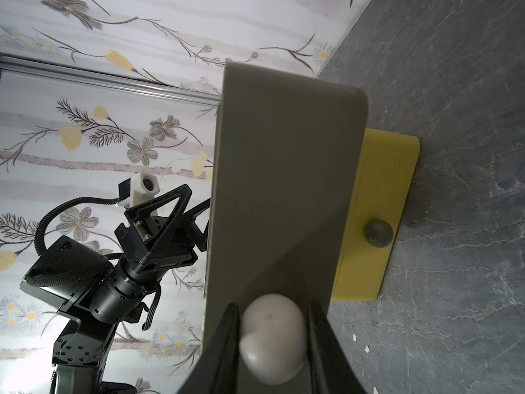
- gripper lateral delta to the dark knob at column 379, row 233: 11.6 centimetres right.
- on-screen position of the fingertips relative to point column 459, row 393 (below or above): Above.
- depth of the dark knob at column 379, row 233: 23.6 centimetres.
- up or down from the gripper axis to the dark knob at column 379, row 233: Down.
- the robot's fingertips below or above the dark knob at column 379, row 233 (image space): Below.
